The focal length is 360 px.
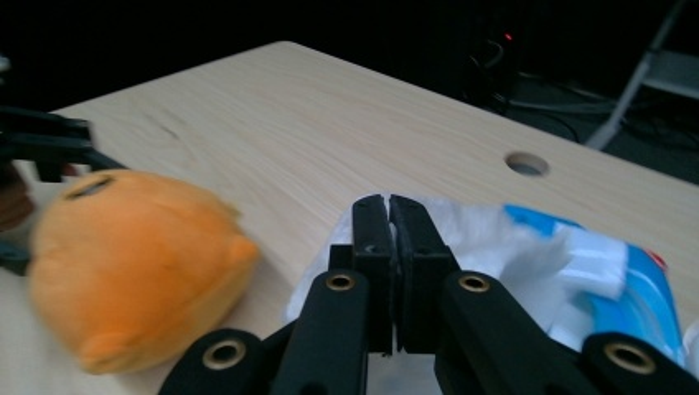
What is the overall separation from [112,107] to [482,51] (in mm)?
1571

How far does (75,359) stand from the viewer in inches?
9.63

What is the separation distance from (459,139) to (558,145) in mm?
122

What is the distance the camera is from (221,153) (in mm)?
431

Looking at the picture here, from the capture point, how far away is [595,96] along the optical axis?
200.7cm

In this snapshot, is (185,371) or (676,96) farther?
(676,96)

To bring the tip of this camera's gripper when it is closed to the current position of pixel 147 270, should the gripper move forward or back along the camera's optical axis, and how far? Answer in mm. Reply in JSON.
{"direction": "forward", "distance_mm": 85}

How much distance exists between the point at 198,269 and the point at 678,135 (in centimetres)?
232.8

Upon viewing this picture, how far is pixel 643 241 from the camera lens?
1.065 feet

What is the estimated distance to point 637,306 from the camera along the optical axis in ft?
0.638

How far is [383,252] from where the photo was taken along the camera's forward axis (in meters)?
0.078

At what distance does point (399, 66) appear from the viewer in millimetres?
1683

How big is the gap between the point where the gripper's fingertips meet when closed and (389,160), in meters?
0.315

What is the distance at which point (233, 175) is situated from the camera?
40.0 cm

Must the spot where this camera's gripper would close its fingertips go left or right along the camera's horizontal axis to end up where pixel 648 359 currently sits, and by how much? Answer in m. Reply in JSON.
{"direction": "right", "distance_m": 0.034}

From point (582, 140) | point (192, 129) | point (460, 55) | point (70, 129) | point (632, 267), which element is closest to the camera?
point (632, 267)

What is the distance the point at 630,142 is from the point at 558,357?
2146 millimetres

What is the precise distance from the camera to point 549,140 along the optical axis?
45.4cm

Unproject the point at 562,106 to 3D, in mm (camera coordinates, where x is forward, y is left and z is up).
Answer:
(1966, -1181, 505)

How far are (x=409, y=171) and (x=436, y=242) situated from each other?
330 millimetres

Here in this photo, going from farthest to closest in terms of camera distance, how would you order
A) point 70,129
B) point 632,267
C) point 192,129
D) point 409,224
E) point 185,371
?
point 192,129
point 70,129
point 632,267
point 409,224
point 185,371

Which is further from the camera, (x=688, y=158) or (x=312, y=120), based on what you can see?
(x=688, y=158)

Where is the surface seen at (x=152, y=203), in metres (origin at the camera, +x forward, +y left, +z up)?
(0.217, 0.120, -0.004)

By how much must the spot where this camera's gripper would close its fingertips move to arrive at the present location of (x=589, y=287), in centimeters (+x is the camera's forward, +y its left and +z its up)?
(8.5, -12.4, -4.3)

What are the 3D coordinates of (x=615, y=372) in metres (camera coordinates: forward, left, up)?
(0.050, -0.038, -0.025)

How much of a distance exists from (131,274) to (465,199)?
0.296 meters

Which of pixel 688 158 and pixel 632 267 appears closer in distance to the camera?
pixel 632 267
